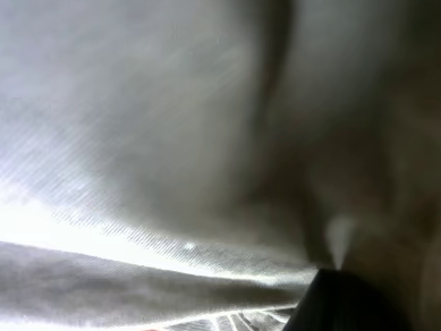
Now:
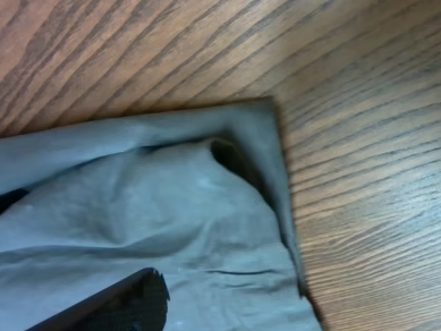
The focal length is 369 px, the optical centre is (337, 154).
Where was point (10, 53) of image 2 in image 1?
out of view
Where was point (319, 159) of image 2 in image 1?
out of view
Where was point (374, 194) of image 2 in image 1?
out of view
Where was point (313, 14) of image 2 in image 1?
out of view
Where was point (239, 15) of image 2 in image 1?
out of view
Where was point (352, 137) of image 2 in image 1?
out of view
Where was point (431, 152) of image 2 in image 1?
out of view
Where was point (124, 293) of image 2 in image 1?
on the gripper
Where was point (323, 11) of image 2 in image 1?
out of view
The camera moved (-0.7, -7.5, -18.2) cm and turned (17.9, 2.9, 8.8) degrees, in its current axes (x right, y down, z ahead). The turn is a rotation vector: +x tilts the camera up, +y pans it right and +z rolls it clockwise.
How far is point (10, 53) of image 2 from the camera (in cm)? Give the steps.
Same point in image 1: out of view, so can't triangulate
Depth by eye ≈ 18.7 cm
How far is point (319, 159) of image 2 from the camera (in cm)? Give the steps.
Same point in image 1: out of view, so can't triangulate
Depth by eye ≈ 19.4 cm
